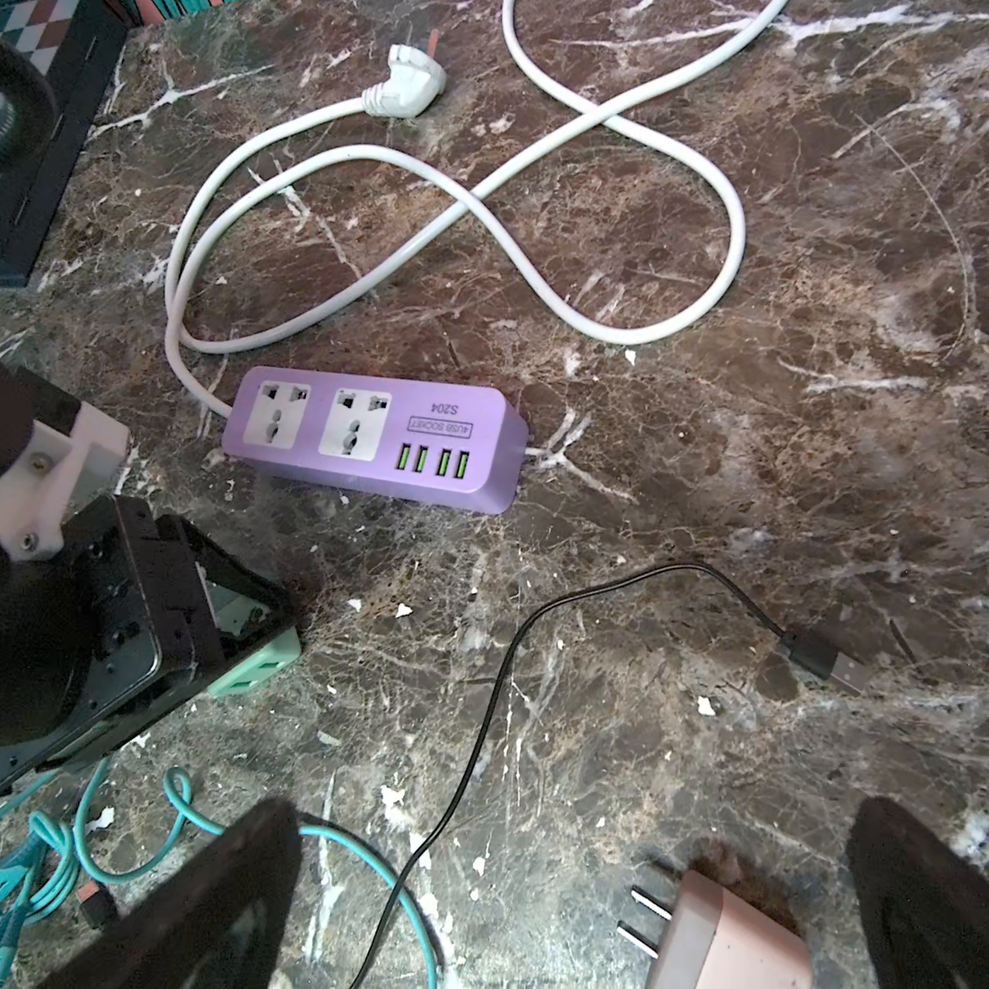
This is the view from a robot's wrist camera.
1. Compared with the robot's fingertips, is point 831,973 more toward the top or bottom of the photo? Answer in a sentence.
Point 831,973 is closer to the bottom edge than the robot's fingertips.
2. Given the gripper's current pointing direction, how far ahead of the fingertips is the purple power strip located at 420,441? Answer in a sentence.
Along where the gripper points, the separation between its tips and the purple power strip is 18.4 centimetres.
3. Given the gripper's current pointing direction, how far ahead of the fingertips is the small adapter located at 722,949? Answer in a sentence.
Along where the gripper points, the separation between its tips and the small adapter located at 722,949 is 4.1 centimetres.
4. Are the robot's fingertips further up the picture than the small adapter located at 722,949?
Yes.
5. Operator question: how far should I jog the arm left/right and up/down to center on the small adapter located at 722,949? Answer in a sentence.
In the wrist camera view, aligning the jaws with the small adapter located at 722,949 takes a move of 5.0 centimetres right and 11.6 centimetres down.
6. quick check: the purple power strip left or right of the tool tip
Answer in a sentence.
The side of the gripper that the purple power strip is on is the left.
